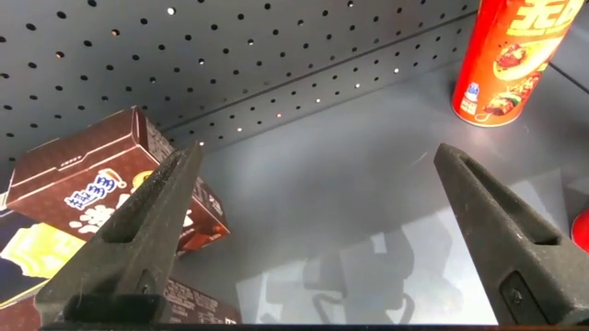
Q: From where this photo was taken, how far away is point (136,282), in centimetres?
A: 7.5 centimetres.
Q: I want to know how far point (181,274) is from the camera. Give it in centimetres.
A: 29.4 centimetres.
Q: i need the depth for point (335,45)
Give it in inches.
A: 12.2 inches.
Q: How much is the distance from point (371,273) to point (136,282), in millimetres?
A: 220 millimetres.
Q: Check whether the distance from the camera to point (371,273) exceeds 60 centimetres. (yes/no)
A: No.
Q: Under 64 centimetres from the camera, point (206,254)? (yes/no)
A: Yes.
